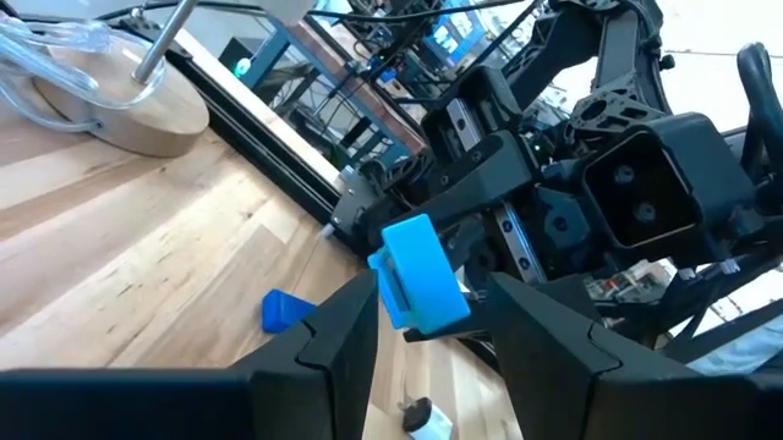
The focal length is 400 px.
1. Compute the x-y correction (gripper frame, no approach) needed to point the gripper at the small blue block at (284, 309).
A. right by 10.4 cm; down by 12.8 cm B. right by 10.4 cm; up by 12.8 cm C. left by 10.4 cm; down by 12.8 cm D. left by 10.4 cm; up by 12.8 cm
C
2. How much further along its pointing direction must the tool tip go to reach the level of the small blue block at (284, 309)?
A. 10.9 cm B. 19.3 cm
B
